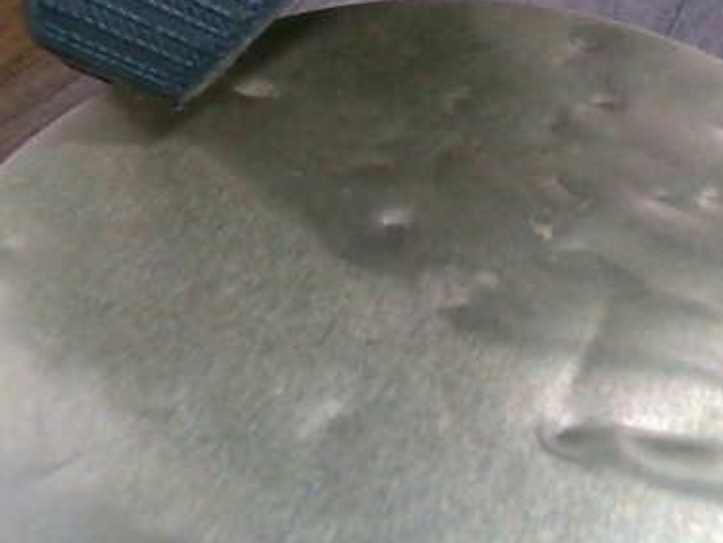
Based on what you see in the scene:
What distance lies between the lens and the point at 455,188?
65 mm

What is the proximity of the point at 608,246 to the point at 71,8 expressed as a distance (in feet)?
0.16

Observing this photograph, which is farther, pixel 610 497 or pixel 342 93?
pixel 342 93

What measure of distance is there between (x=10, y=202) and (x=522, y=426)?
0.05 m

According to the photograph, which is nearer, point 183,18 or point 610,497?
point 610,497

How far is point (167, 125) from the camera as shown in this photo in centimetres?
7.2

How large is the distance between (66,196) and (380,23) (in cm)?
3.6

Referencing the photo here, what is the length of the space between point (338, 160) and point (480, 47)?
0.84 inches

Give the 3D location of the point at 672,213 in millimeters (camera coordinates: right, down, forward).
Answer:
(26, -5, 61)

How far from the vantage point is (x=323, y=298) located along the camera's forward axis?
2.28 inches

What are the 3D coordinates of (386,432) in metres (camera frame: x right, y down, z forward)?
(0.002, 0.010, 0.050)

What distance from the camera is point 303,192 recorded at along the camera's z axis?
0.07 m

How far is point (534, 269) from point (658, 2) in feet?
0.67

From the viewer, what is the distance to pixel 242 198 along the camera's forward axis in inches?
2.57

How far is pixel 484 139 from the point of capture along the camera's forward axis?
68mm

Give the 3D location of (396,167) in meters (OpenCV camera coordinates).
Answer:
(0.003, -0.009, 0.067)

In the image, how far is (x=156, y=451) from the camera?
4.9cm

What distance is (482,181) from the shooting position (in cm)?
6.5

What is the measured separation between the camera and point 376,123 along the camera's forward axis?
0.07 meters
